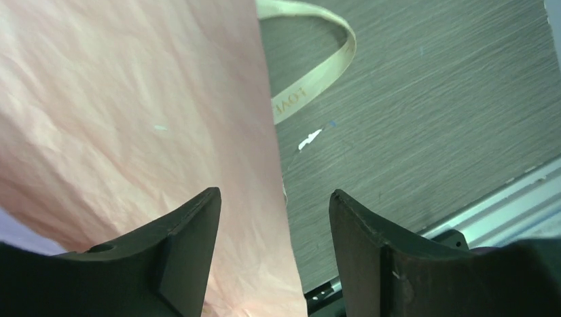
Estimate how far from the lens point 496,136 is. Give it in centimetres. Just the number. 32.1
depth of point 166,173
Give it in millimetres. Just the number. 272
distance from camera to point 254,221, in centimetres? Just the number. 29.5
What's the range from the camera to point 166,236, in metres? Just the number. 0.085
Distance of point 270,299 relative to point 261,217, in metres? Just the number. 0.093
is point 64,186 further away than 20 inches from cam No
